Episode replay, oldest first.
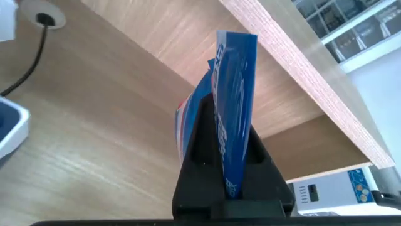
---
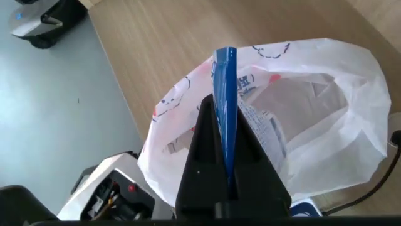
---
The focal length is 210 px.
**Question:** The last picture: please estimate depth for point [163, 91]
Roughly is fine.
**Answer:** approximately 0.46 m

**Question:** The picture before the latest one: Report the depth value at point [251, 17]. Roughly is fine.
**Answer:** approximately 0.18 m

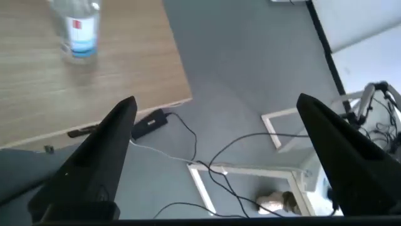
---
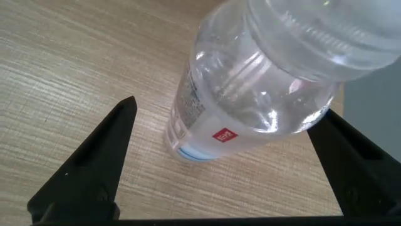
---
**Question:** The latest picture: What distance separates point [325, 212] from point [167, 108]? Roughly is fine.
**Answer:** approximately 0.23 m

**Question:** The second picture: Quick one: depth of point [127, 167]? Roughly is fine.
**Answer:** approximately 0.99 m

